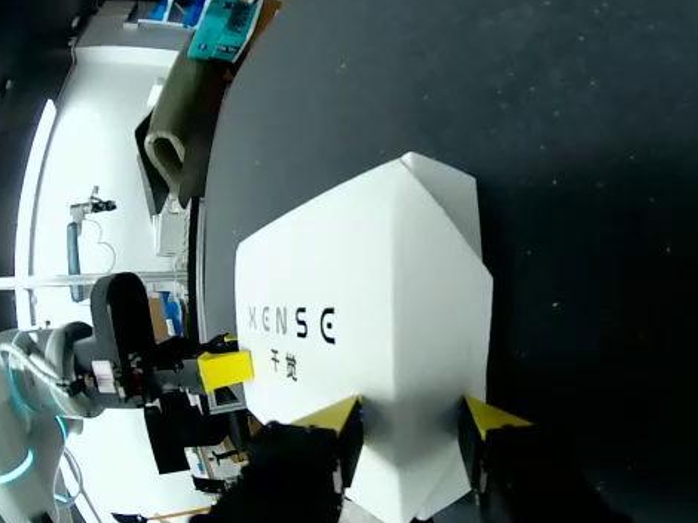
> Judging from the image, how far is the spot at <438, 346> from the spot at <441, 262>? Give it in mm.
30
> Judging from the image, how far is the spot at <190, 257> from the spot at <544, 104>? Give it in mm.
1394
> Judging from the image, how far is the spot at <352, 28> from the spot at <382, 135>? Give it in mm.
137
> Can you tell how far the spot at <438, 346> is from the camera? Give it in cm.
10.2
